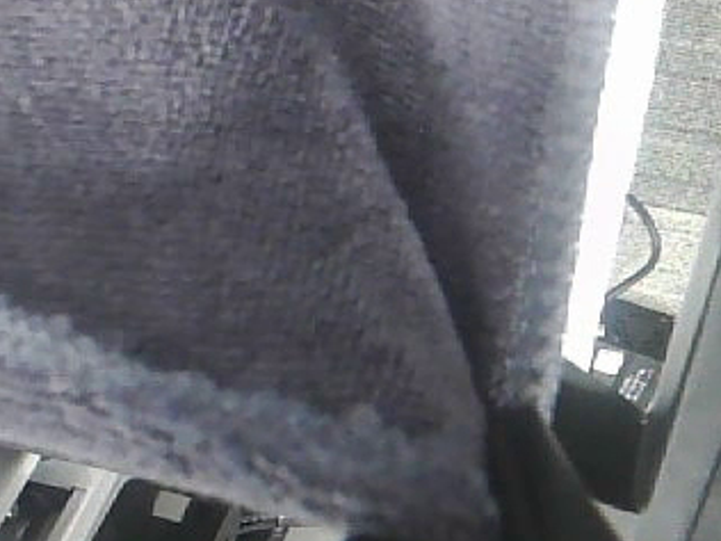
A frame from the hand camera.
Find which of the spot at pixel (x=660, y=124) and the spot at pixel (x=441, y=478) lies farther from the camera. spot at pixel (x=660, y=124)
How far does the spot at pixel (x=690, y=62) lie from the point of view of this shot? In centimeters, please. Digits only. 95.1
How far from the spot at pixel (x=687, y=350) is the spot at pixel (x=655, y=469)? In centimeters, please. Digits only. 2.9
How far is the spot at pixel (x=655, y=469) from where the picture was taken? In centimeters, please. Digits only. 21.2
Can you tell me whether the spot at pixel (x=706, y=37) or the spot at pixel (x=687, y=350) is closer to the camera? spot at pixel (x=687, y=350)
